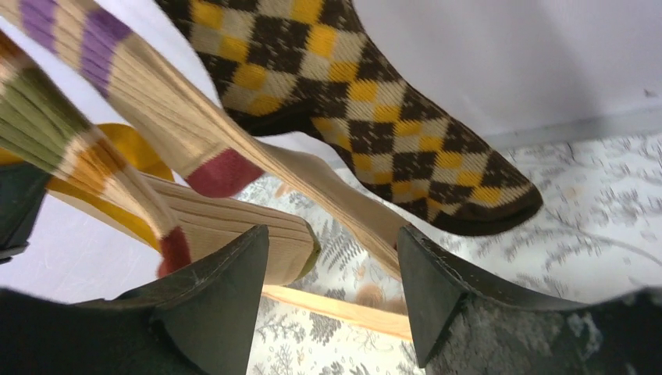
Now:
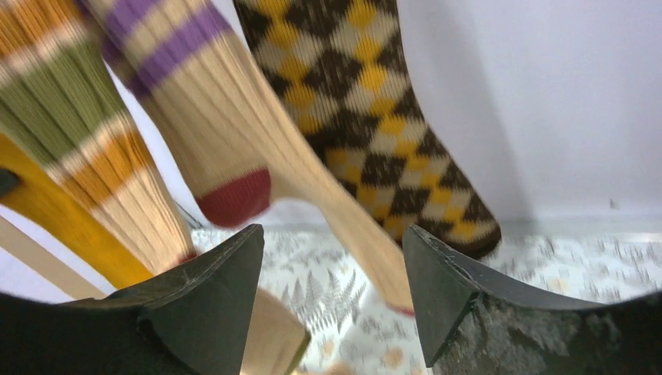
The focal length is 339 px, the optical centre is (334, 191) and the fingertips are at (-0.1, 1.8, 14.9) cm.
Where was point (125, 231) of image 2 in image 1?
[128, 208]
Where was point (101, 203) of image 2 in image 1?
[102, 192]
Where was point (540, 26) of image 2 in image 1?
out of view
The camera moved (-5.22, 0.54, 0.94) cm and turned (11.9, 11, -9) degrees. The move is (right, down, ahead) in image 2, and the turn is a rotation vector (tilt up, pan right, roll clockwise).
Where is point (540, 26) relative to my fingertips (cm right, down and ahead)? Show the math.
In image 1: out of view, so can't triangulate
Depth ~ 22.7 cm
Right of the camera ~ 14.0 cm
Down from the camera ~ -11.2 cm
From the fingertips = (right, down, depth) - fingertips = (14.0, -11.2, 22.7) - (-0.1, 1.8, 14.9) = (14.1, -13.0, 7.8) cm
Between the fingers? no
